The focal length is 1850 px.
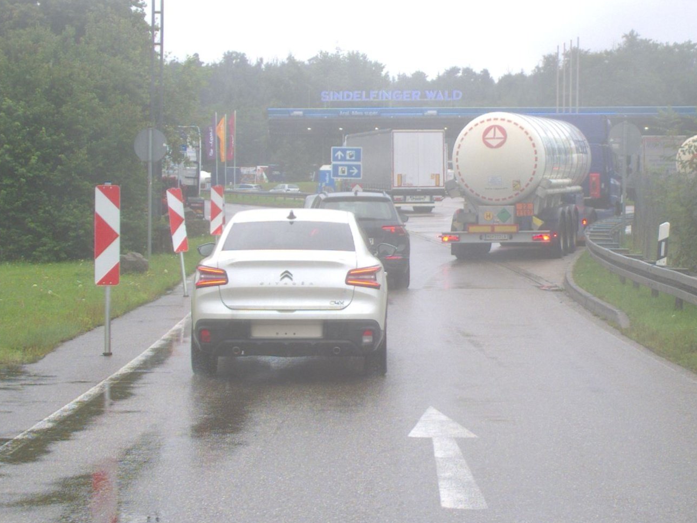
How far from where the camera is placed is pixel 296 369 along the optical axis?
15.6 m

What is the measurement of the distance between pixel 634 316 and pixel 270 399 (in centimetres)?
927

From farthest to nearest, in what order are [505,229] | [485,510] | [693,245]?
[505,229], [693,245], [485,510]

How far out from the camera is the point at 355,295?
15639mm

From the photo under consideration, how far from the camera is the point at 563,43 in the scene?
132 feet

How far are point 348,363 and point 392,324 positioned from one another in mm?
523

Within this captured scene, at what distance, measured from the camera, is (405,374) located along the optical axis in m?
15.9

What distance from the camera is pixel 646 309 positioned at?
23.7m

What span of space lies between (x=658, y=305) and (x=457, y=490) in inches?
552

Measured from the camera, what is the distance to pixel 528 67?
40.4m

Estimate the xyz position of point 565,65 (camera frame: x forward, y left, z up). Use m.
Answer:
(40.14, -4.72, 4.24)

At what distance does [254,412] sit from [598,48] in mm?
23231

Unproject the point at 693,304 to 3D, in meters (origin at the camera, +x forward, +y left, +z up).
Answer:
(23.51, -4.41, -0.55)

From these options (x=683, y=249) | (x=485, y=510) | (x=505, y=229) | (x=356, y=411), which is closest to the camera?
(x=485, y=510)

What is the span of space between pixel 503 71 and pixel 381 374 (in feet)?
84.0

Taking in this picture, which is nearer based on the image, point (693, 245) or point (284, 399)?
point (284, 399)

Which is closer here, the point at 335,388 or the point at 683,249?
the point at 335,388

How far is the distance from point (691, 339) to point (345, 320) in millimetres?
6154

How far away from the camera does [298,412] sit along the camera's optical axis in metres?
15.5

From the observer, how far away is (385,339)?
619 inches

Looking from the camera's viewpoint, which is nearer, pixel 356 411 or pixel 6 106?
pixel 356 411

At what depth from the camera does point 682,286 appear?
23.3 metres

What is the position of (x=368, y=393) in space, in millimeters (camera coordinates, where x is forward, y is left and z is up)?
(15575, -167, -1102)
